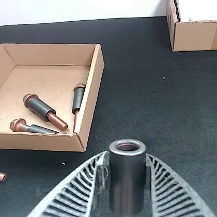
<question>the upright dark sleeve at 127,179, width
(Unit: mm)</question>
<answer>19 mm</answer>
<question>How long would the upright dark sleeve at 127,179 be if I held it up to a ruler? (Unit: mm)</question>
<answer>41 mm</answer>
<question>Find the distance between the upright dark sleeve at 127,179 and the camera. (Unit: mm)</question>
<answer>120 mm</answer>
